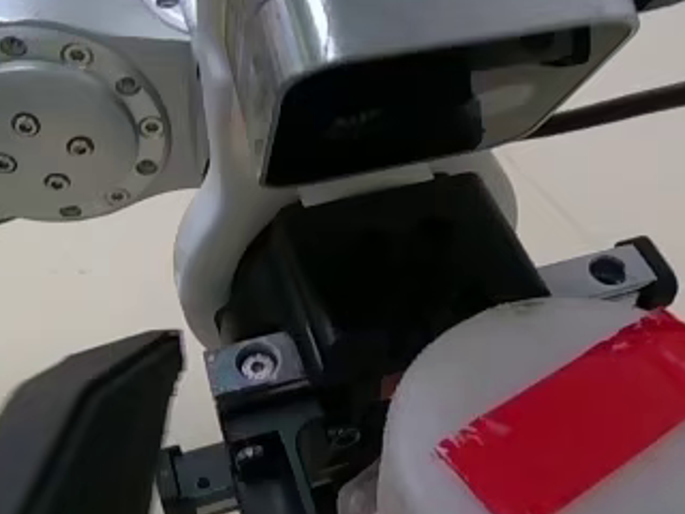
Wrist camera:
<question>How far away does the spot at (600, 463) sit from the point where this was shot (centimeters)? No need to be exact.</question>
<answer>8 centimeters.</answer>
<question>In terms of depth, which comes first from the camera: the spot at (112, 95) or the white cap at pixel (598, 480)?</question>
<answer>The white cap at pixel (598, 480).</answer>
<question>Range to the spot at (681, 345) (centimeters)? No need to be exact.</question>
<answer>9 centimeters.</answer>
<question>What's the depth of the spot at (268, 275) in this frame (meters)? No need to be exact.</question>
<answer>0.14 meters.</answer>
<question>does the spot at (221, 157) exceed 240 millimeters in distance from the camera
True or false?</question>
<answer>False.</answer>
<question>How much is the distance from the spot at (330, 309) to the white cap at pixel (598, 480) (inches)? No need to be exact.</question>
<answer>2 inches.</answer>
